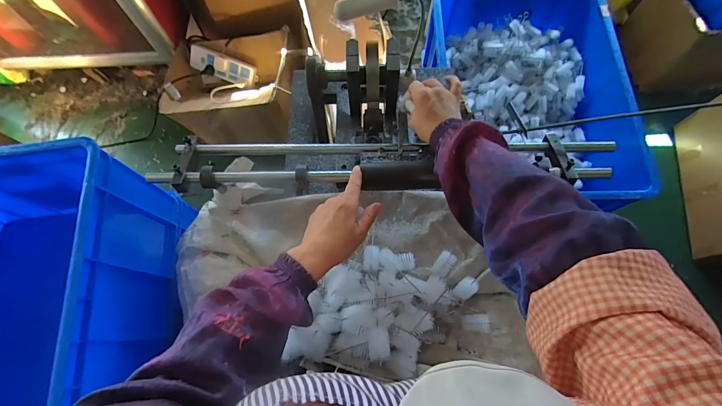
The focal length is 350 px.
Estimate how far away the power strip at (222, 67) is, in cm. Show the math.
Endpoints: (190, 54), (256, 79)
True span ≈ 23.9 cm
Span in the image = √((256 - 190)² + (79 - 54)²) = 71 px
Depth = focal length · true span / span in the image = 350 · 23.9 / 71 = 117.8 cm
